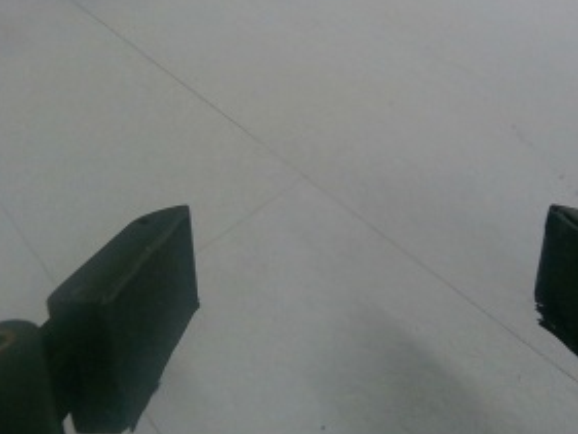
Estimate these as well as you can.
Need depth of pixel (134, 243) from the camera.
It's roughly 8.5 cm from the lens.
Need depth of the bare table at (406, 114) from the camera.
It's roughly 20.4 cm from the lens.
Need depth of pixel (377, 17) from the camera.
It's roughly 25.9 cm from the lens.
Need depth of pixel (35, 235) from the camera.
It's roughly 17.5 cm from the lens.
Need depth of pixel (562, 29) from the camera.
It's roughly 24.4 cm from the lens.
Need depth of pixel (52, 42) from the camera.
It's roughly 25.5 cm from the lens.
